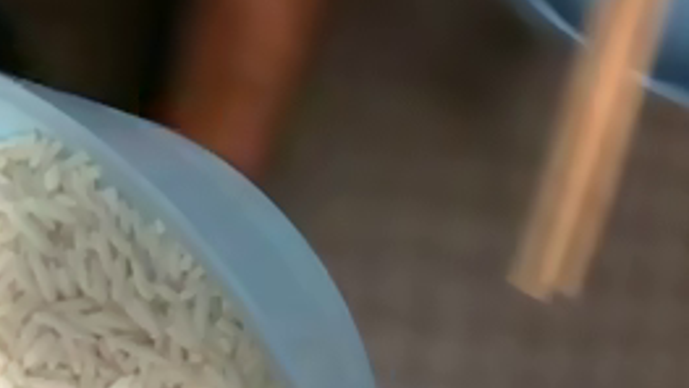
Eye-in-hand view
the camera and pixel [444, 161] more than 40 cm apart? no
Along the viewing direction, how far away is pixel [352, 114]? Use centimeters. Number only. 24.7
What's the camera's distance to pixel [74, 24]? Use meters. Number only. 0.230
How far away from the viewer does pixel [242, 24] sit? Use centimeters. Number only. 21.8
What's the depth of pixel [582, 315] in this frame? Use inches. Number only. 10.3
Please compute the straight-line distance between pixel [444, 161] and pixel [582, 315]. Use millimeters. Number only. 66
